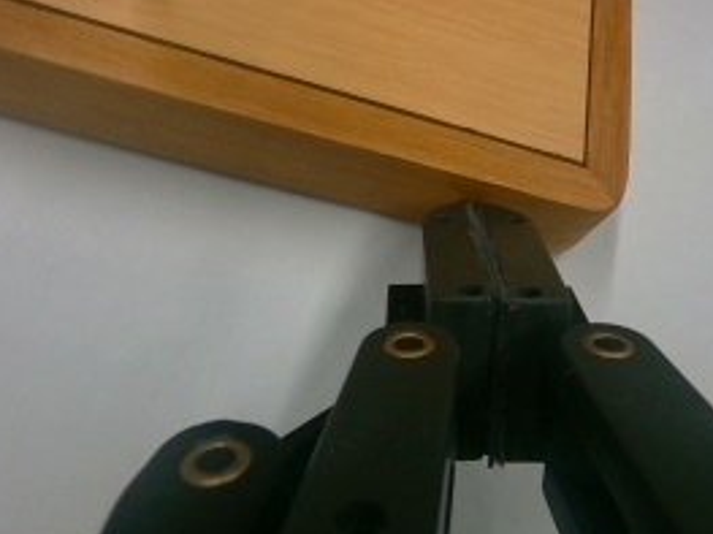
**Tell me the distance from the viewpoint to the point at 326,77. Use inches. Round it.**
Somewhere near 4 in.

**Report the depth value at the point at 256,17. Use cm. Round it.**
Looks like 10 cm.

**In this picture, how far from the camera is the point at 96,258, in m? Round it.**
About 0.10 m.

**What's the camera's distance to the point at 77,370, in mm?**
Depth: 97 mm.

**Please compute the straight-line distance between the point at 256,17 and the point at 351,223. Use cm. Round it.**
Roughly 4 cm.

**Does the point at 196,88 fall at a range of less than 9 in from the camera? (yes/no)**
yes

